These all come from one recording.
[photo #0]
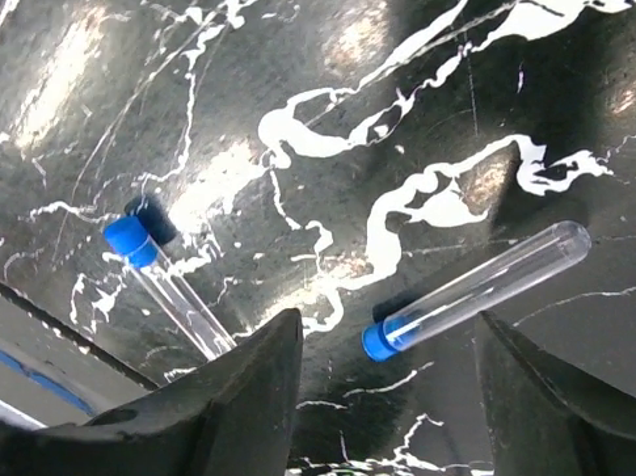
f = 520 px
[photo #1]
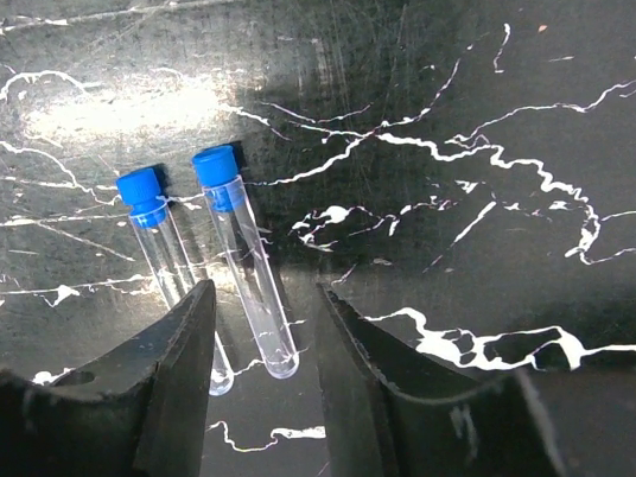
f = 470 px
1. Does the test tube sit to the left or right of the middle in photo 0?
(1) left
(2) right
(2) right
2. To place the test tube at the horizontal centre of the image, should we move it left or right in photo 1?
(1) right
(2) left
(1) right
